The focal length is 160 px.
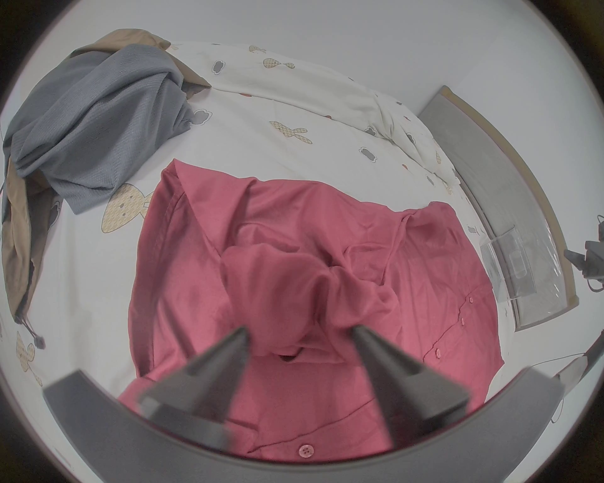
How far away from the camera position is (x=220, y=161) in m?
0.167

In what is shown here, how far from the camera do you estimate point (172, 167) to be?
9.9cm

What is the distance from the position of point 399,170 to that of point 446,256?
0.227 meters

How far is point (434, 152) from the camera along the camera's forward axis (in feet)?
1.339

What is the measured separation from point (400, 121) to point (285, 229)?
528 millimetres

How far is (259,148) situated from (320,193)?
118 mm

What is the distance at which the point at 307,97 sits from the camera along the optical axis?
318 mm

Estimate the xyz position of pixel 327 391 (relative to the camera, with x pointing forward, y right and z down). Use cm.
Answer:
(9.7, 1.9, 11.4)

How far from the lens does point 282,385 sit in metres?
0.091

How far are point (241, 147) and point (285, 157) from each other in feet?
0.198

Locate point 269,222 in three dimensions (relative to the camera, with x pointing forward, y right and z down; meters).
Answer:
(0.146, -0.030, -0.018)

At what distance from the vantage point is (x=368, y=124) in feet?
1.236

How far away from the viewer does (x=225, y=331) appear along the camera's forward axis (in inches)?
3.75

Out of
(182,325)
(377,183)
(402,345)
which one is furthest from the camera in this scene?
(377,183)

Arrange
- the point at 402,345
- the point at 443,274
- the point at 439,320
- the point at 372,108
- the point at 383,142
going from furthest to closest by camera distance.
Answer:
the point at 383,142 > the point at 372,108 > the point at 443,274 > the point at 439,320 > the point at 402,345

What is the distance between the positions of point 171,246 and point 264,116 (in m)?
0.281

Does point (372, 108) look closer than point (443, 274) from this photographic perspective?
No

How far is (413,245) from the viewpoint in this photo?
20.2cm

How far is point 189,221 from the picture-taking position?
116 millimetres

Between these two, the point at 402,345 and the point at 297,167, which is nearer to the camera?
the point at 402,345

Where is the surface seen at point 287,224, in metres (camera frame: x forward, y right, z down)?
(0.147, -0.013, -0.016)

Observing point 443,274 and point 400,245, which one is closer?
point 400,245

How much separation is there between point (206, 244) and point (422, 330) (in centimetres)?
24.0
